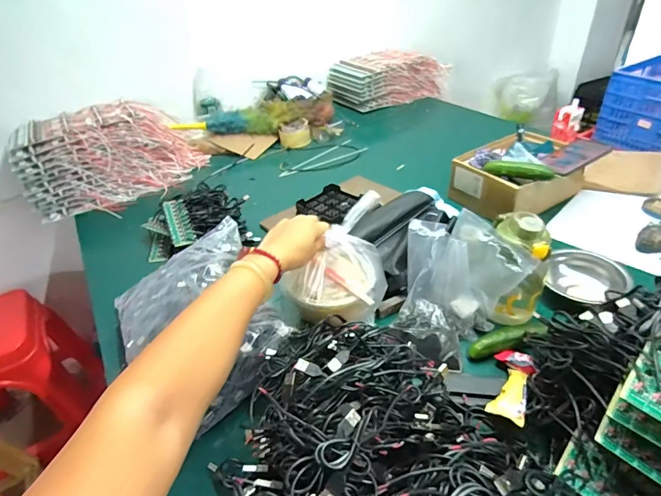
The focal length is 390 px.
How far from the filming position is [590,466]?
15.00 inches

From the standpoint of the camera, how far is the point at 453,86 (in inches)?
79.05

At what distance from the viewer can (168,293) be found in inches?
22.52

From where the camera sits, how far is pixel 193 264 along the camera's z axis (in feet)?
2.031

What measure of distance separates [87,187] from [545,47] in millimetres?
2184

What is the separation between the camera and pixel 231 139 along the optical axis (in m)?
1.202

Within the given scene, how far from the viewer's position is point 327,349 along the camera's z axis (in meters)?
0.528

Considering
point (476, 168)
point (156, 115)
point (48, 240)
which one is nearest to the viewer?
point (476, 168)

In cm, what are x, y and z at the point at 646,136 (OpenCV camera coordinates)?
(124.3, -43.8, 153.9)

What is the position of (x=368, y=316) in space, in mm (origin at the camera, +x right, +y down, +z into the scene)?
(60, 107, 611)

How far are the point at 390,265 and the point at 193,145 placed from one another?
2.602 ft

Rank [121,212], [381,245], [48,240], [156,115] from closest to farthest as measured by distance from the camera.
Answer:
[381,245] < [121,212] < [156,115] < [48,240]

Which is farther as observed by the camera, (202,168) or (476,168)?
(202,168)

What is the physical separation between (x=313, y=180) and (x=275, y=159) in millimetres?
180

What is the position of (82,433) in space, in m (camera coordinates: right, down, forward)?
(-0.166, 0.124, 0.261)

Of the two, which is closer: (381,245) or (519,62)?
(381,245)

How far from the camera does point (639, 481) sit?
1.225 feet

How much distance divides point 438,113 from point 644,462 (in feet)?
4.008

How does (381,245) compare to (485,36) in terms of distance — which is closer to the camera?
(381,245)

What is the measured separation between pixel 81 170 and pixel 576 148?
113.7cm

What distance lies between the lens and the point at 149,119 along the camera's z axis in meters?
1.038

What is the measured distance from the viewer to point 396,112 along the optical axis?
138.6cm

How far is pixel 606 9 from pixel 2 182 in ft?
8.436
